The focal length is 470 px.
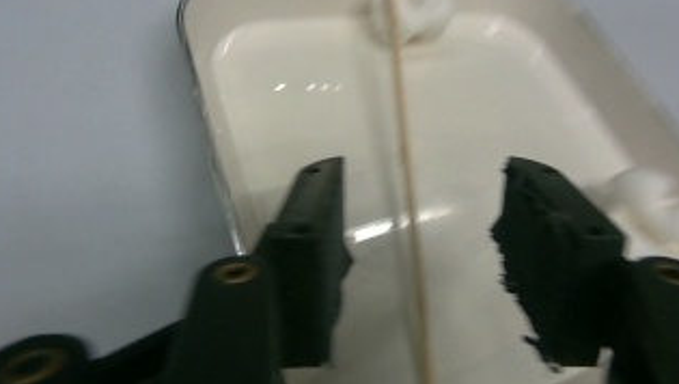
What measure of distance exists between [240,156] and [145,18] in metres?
0.06

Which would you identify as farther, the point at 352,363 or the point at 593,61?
the point at 593,61

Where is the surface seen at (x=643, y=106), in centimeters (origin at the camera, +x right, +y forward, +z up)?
(10.9, 15.7, 3.0)

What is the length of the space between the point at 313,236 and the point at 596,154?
13.4 cm

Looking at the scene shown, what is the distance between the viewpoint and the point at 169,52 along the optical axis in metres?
0.15

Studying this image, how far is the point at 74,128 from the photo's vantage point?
0.420 feet

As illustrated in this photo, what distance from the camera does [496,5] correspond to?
0.19 metres

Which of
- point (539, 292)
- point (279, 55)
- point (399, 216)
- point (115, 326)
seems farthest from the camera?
point (279, 55)

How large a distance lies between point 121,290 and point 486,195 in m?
0.10

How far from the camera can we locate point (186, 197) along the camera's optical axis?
0.12 metres

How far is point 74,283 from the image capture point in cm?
10.8

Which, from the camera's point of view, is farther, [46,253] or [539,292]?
[46,253]

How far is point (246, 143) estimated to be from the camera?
5.29 inches

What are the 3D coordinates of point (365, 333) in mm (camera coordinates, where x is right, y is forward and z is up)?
(6, 113, -34)

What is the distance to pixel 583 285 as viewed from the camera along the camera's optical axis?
0.222 feet

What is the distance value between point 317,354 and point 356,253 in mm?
53

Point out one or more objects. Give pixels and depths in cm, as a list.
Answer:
- stick (406, 182): 13.8 cm
- tray (248, 93): 14.4 cm

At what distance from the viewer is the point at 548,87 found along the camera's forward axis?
0.18m
